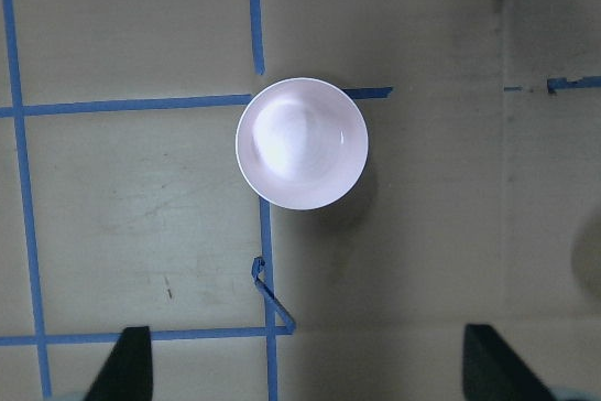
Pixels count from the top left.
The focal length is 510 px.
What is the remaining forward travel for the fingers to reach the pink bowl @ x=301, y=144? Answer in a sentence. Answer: Ignoring sideways offset, the pink bowl @ x=301, y=144 is ahead of the fingertips along the gripper's axis by 34.2 cm.
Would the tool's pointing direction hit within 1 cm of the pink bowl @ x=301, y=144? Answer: no
